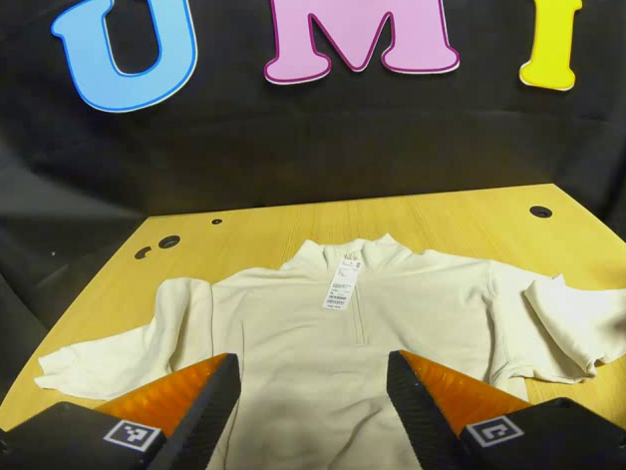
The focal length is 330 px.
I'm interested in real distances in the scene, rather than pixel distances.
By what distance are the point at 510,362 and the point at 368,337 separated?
0.192 metres

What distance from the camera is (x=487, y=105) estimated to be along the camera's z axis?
1.711ft

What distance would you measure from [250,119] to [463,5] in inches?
18.76

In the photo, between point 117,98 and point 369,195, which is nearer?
point 117,98

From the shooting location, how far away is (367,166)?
0.651 m

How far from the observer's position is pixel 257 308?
1.507 ft

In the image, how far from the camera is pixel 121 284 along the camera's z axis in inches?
22.50

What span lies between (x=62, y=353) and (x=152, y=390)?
18.60 inches

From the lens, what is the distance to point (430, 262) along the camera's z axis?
0.498 metres

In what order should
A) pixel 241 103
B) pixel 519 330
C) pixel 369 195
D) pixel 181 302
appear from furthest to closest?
pixel 369 195 → pixel 241 103 → pixel 181 302 → pixel 519 330

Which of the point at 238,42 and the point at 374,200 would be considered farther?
the point at 374,200

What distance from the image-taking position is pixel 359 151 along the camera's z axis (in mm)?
622

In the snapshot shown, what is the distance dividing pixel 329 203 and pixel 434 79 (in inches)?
15.62

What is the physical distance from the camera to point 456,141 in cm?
59.4

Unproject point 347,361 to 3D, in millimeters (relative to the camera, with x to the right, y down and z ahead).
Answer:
(42, 176, 361)

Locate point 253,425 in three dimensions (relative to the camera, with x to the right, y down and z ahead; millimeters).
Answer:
(-63, 236, 285)

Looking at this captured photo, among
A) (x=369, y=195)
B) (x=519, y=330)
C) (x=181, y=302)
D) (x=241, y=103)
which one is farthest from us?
(x=369, y=195)

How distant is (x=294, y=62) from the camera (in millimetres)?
472

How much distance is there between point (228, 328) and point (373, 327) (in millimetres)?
199

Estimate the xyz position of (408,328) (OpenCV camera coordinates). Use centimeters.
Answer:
(12.1, 13.7, 38.0)

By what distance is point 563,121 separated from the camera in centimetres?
52.4

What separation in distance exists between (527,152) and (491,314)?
1.560 feet

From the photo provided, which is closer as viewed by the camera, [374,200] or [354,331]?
[354,331]
